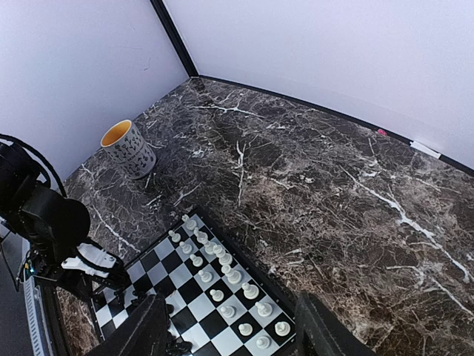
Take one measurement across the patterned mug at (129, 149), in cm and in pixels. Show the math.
True size: about 8.5 cm
Endpoints: (114, 162), (144, 139)
Apparent size = sqrt((144 - 114)^2 + (162 - 139)^2) = 38 px
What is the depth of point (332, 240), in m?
0.33
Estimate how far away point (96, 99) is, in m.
0.76
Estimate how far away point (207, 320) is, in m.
0.30
